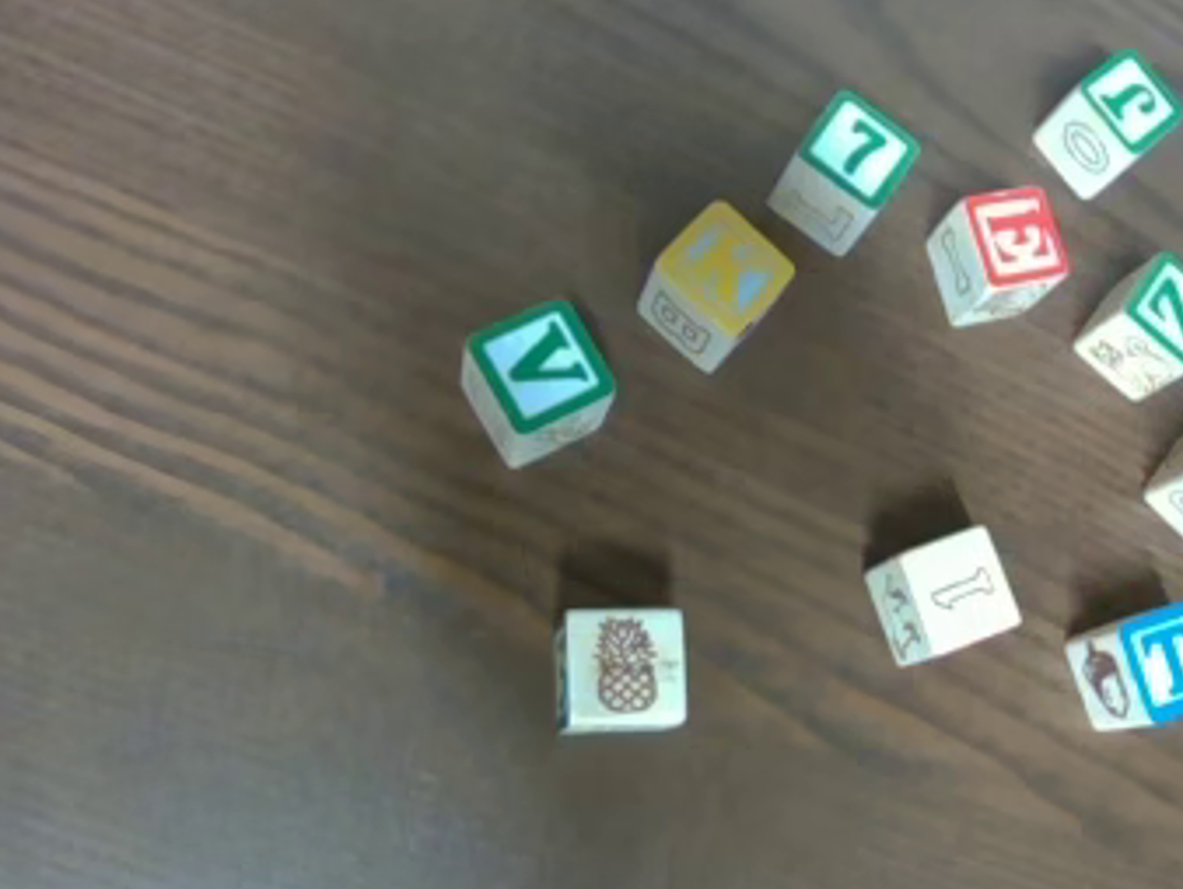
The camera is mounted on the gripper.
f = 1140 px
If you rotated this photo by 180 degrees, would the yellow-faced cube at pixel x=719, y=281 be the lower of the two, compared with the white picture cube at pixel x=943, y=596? yes
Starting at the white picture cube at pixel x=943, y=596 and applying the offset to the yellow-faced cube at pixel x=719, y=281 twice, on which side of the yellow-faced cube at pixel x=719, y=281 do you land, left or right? left
